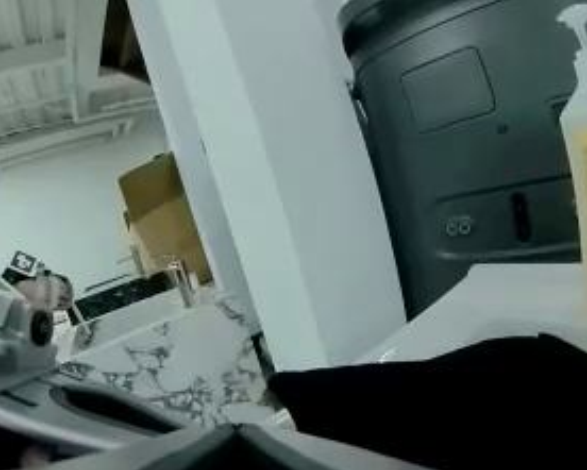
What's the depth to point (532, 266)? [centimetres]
42.9
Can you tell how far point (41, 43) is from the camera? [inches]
77.9
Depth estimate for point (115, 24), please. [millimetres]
2062
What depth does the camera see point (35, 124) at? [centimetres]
284.6
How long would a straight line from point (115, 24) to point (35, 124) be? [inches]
68.5
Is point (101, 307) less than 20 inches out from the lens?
no
